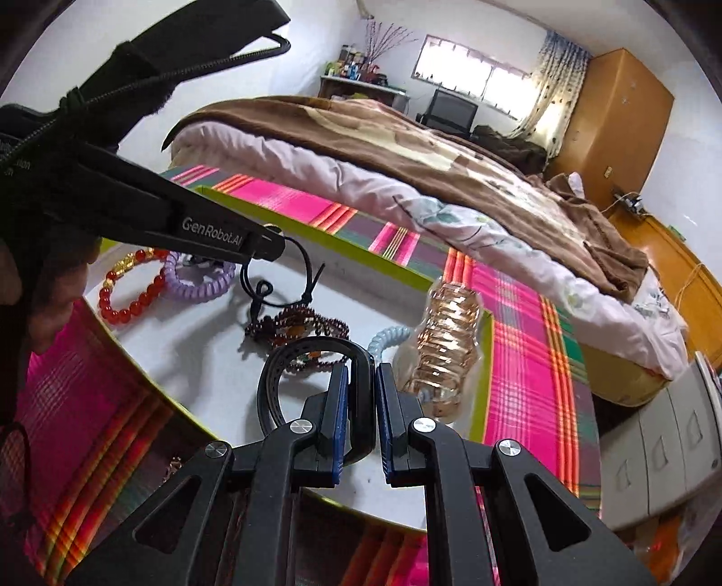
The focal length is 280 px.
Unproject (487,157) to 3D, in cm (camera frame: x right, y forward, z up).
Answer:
(85.1, 151.8, 96.4)

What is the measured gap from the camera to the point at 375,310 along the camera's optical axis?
0.202 m

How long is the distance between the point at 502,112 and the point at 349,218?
271.9 centimetres

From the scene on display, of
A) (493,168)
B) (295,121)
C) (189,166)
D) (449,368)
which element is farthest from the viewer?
(493,168)

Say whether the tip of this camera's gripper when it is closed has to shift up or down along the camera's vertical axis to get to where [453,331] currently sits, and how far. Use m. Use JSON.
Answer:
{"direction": "up", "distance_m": 0.022}

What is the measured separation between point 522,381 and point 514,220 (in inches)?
24.98

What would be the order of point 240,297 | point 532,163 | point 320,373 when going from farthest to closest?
point 532,163
point 240,297
point 320,373

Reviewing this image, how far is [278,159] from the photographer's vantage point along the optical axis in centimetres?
55.0

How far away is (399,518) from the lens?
0.106 m

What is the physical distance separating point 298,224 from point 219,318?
3.68 inches

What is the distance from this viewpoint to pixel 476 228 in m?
0.512

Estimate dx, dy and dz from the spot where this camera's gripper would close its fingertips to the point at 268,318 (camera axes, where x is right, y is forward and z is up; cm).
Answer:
(-5.3, 2.6, 2.8)

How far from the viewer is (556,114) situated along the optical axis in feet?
5.202

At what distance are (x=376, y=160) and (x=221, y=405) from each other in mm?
635

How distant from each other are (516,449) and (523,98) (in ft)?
9.896

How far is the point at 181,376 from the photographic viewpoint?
129mm

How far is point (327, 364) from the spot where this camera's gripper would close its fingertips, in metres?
0.036

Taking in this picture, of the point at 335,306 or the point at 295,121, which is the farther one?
the point at 295,121

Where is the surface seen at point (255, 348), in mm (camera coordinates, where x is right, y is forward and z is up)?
(-62, 156, -27)

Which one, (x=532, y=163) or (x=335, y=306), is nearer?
(x=335, y=306)

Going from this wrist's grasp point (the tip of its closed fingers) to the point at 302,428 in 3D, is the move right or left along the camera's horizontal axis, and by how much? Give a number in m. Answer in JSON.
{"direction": "left", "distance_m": 0.018}

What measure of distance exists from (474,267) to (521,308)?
7.0 centimetres

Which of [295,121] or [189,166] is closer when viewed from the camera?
[189,166]

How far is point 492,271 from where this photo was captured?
0.977 feet

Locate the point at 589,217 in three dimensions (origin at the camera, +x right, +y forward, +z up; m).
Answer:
(1.271, 1.079, 0.473)

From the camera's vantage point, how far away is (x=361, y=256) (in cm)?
20.1

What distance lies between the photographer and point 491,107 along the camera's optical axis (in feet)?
6.273
